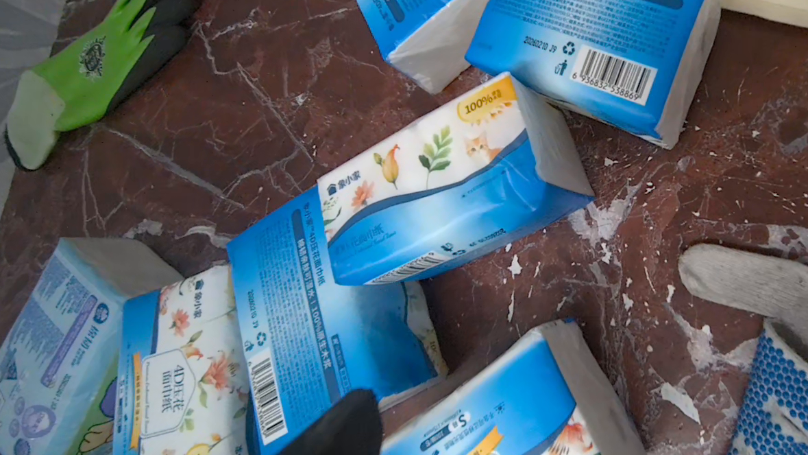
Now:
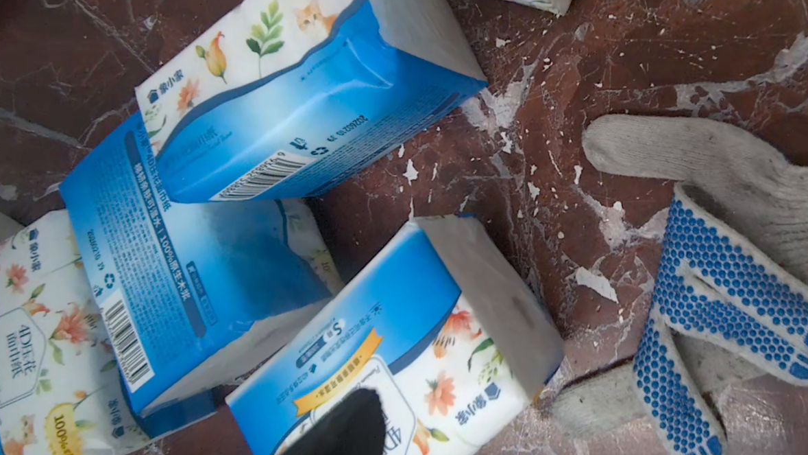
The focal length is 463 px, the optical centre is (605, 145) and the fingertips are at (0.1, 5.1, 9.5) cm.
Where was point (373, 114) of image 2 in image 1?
[511, 228]
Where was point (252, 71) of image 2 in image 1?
[420, 182]
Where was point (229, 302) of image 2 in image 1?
[364, 376]
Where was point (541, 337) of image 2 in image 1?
[632, 450]
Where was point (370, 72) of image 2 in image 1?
[519, 197]
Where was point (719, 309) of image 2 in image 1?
[804, 451]
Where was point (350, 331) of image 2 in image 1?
[474, 425]
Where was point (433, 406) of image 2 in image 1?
out of view
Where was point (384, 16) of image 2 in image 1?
[539, 154]
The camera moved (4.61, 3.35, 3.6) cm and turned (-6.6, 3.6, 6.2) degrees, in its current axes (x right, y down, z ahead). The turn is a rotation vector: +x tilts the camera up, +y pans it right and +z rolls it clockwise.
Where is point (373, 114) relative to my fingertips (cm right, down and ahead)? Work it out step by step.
In image 1: (511, 228)
Lens distortion: small
Corrected for the turn = (511, 228) rotated by (6.6, -3.6, -6.2) degrees = (489, 186)
Parallax in x = 489 - 373 = 116 px
Pixels from centre = 489 - 605 = -116 px
Depth = (focal length · move right - pixels from centre · move ahead) / parallax = (463 · 4.61 - (-116) · 3.6) / 116 = (2134.43 - (-417.6)) / 116 = 2552.03 / 116 = 22.0 cm
Right of the camera = (x - centre x) · depth / focal length = (373 - 605) · 22.0 / 463 = -11.0 cm
Down from the camera = (y - centre y) · depth / focal length = (114 - 145) · 22.0 / 463 = -1.5 cm
Offset = (right, down, depth) - fingertips = (-11.0, -1.5, 22.0) - (0.1, 5.1, 9.5) = (-11.1, -6.6, 12.5) cm
Between the fingers? no
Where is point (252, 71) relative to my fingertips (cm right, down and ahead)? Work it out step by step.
In image 1: (420, 182)
Lens distortion: small
Corrected for the turn = (420, 182) rotated by (6.6, -3.6, -6.2) degrees = (389, 151)
Parallax in x = 389 - 252 = 137 px
Pixels from centre = 389 - 605 = -216 px
Depth = (focal length · move right - pixels from centre · move ahead) / parallax = (463 · 4.61 - (-216) · 3.6) / 137 = (2134.43 - (-777.6)) / 137 = 2912.03 / 137 = 21.3 cm
Right of the camera ≈ -16.3 cm
Down from the camera ≈ -3.2 cm
Offset = (right, down, depth) - fingertips = (-16.3, -3.2, 21.3) - (0.1, 5.1, 9.5) = (-16.4, -8.3, 11.8) cm
Between the fingers? no
